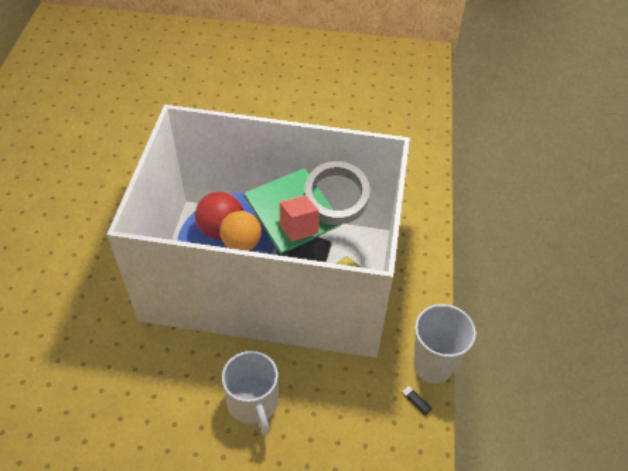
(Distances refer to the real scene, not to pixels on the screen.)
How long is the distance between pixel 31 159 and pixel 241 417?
66.8cm

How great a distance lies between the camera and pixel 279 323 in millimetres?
1012

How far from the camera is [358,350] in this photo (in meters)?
1.04

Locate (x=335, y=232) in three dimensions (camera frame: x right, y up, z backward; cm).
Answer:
(3.8, 0.5, -119.5)

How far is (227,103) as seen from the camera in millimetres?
1400

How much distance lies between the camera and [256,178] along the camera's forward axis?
115.4cm

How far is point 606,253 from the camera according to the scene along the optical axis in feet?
7.03

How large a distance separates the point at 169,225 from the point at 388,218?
0.37 meters

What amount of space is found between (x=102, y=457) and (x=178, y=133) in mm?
502

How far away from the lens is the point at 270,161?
1.12 m

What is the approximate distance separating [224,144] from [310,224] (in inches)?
8.98

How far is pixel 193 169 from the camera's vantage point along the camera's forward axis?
1.16m

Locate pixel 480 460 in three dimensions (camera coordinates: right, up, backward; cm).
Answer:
(42.6, -57.8, -171.8)

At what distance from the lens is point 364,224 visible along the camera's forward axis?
119.9cm

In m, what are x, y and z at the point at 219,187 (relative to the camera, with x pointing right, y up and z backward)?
(-0.163, 0.083, -1.186)

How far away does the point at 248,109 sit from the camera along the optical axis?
4.564 feet
